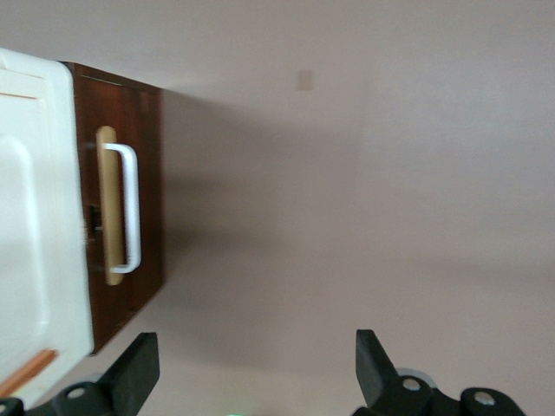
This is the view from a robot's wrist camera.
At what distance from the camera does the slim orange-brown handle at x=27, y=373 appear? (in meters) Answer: It's about 0.325 meters away.
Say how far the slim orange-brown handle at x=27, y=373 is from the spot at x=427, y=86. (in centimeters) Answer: Around 60.7 centimeters.
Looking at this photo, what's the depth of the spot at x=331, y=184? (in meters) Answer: The camera is 0.551 meters from the spot at x=331, y=184.
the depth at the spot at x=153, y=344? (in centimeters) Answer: Maybe 14.4 centimeters.
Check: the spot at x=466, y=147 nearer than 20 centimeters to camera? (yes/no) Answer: No
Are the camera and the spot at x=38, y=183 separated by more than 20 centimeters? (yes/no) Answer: Yes
